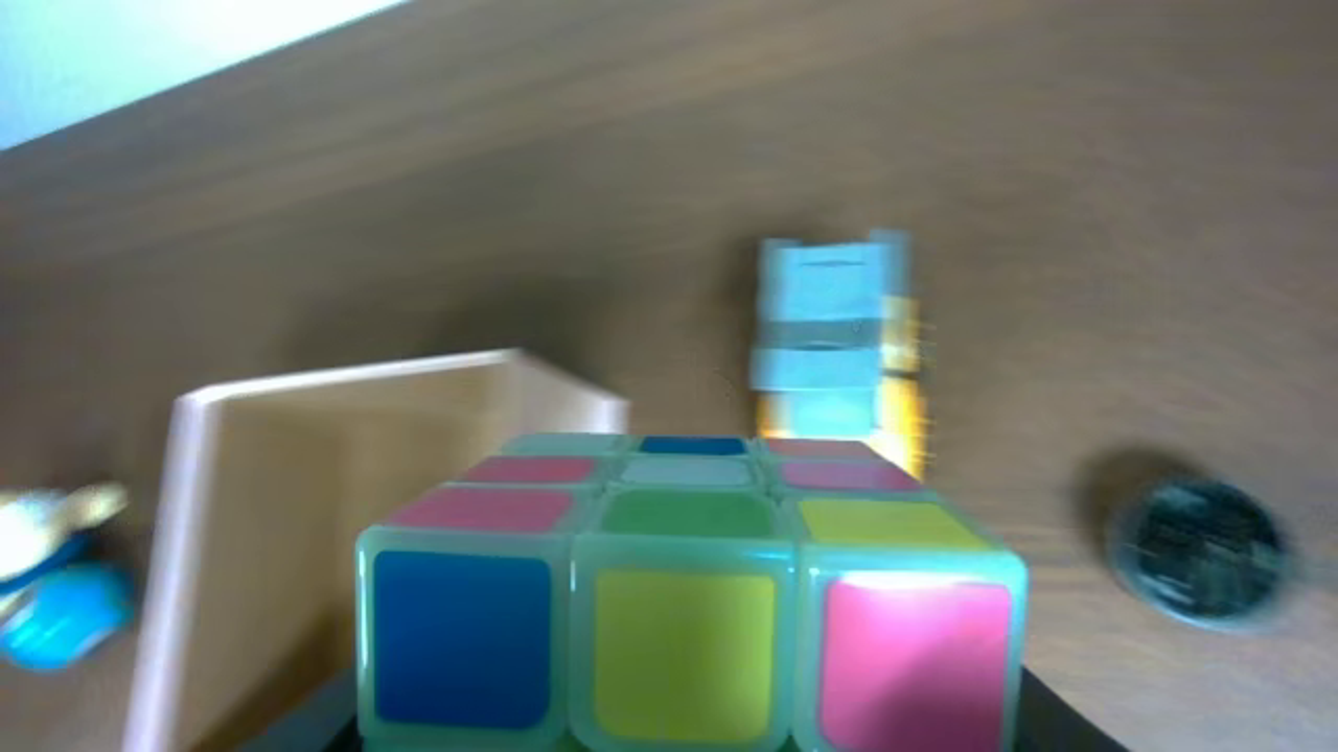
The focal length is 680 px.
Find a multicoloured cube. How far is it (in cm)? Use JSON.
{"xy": [649, 594], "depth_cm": 5.5}
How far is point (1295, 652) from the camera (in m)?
0.24
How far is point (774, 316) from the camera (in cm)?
27.0
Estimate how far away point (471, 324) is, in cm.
40.9
